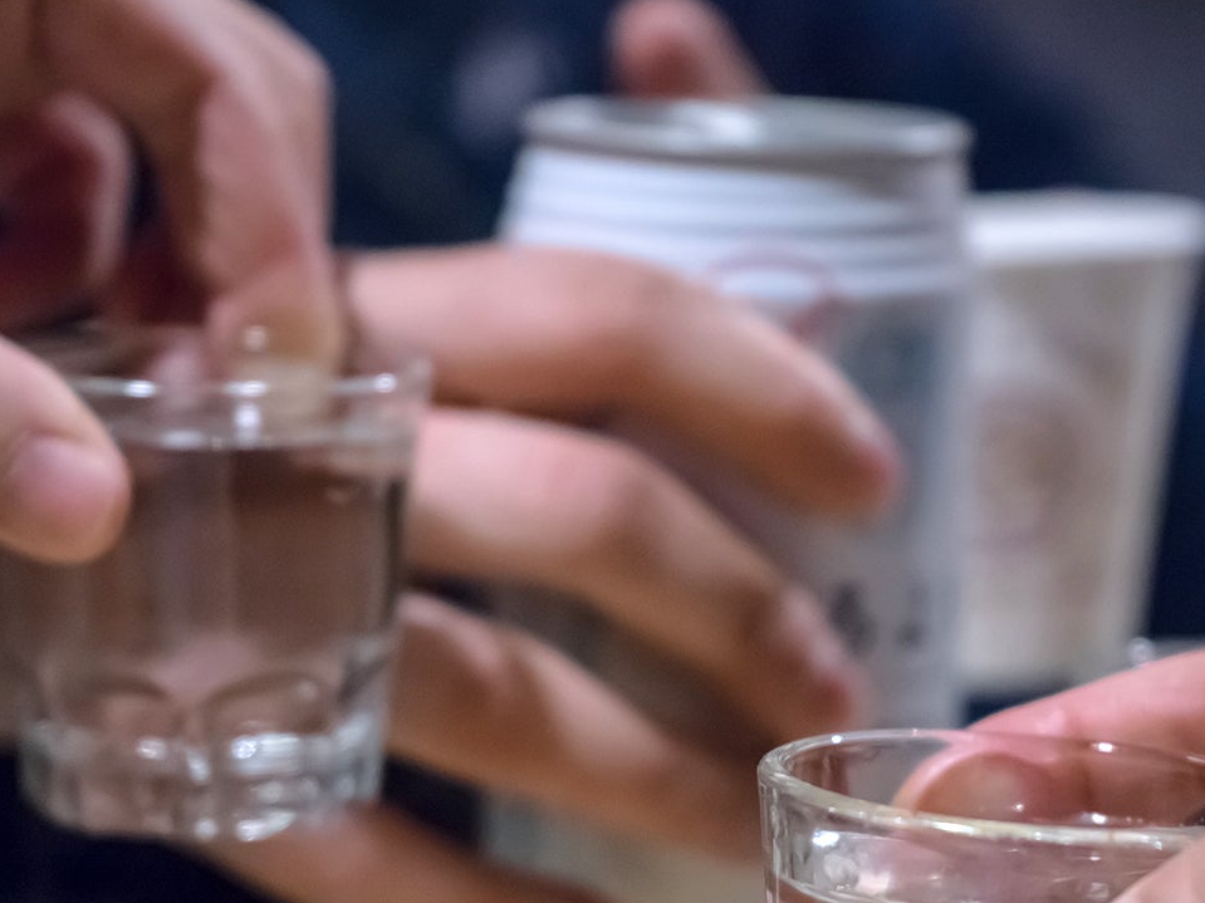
Length of the straight line joining the aluminum can @ (x=853, y=307) and the white paper cup @ (x=1071, y=425) in cm?
9.0cm.
I'd like to know the distance between point (x=1186, y=865) and the can lid @ (x=745, y=129). [cm]
17.0cm.
Out of the shot glass @ (x=220, y=593) and the white paper cup, which one is the farther away?
The white paper cup.
In three-dimensional space, how far apart are point (x=45, y=276) and the shot glass @ (x=220, y=593) in cm?
9.0cm.
Tell me the distance between the camera and the can lid @ (x=745, y=129). [cm]
41.4cm.
